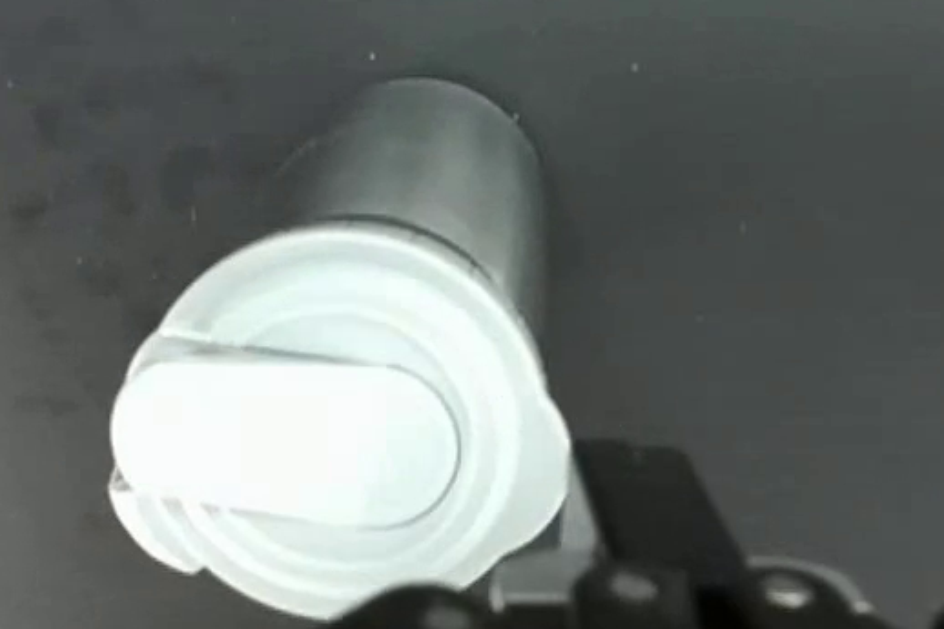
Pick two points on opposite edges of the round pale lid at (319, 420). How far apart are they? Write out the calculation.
Physical span ≈ 8.9 cm
Endpoints: (117, 468), (540, 369)
Span in pixels = √((540 − 117)² + (468 − 369)²) = 434 px
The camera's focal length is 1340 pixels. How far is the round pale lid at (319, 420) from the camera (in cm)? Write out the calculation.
Distance = focal length × physical span ÷ span in pixels = 1340 × 8.9 ÷ 434 = 27.5 cm
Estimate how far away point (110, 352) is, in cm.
53.8
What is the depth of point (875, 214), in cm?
49.3
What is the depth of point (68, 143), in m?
0.509
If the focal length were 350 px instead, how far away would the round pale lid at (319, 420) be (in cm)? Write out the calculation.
Distance = focal length × physical span ÷ span in pixels = 350 × 8.9 ÷ 434 = 7.2 cm
